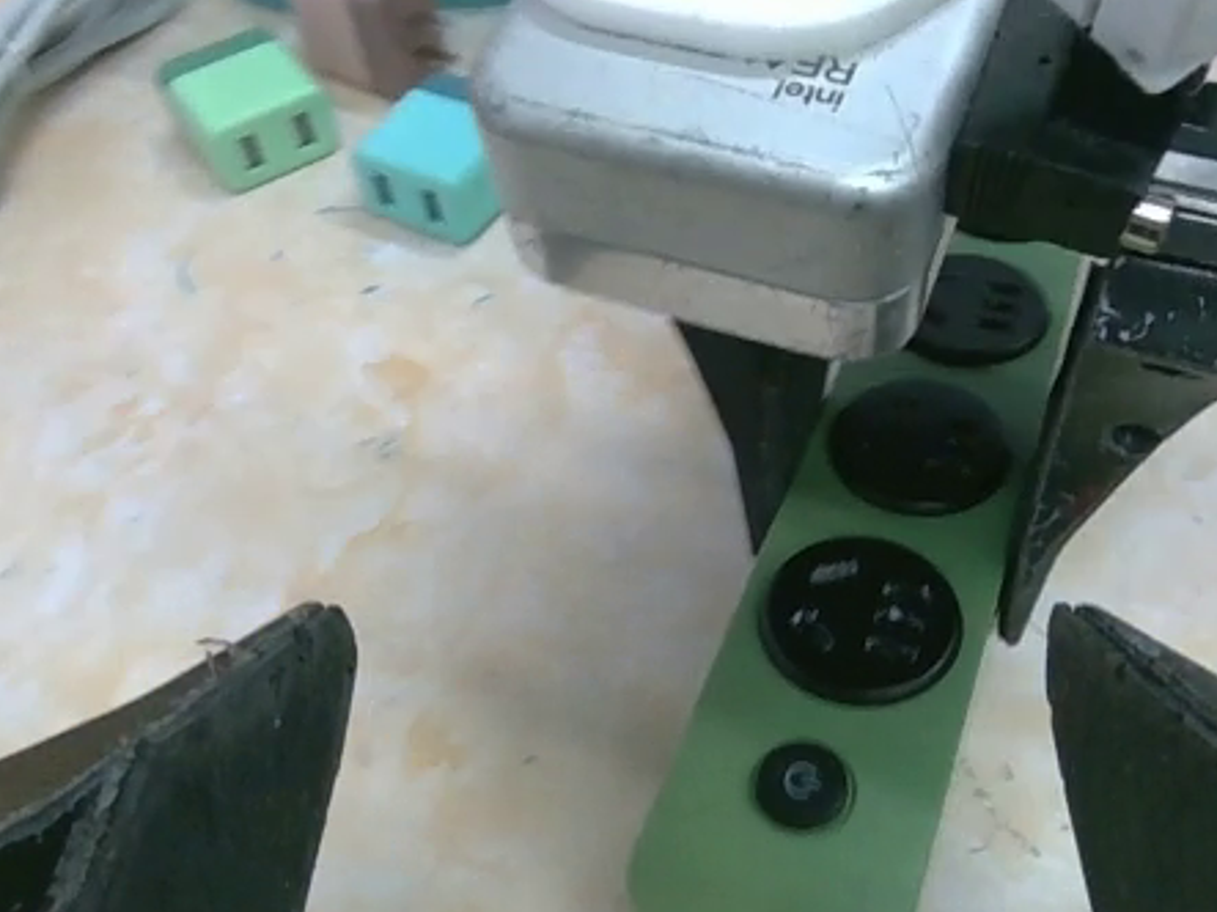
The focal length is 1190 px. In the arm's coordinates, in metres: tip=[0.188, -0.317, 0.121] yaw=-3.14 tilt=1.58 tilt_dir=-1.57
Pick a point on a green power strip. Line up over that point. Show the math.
Green power strip: at (776, 872)
Where the gripper would land: (694, 634)
Error right in the picture ≈ 0.009 m
Error up in the picture ≈ -0.005 m
Picture right, in the arm's axes = (cos(yaw), sin(yaw)) = (cos(-3.14), sin(-3.14)) = (-1.000, -0.002)
Picture up, in the arm's axes = (-sin(yaw), cos(yaw)) = (0.002, -1.000)
Move = error right × picture right + error up × picture up = 0.009 × (-1.000, -0.002) + (-0.005) × (0.002, -1.000) = (-0.009, 0.005) m
New position = tip + move = (0.188, -0.317) + (-0.009, 0.005) = (0.179, -0.312) m
Length of the move = √((-0.009)² + 0.005²) = 0.010 m
Lined up before moving (within 0.02 m)? 0.010 < 0.02, so yes
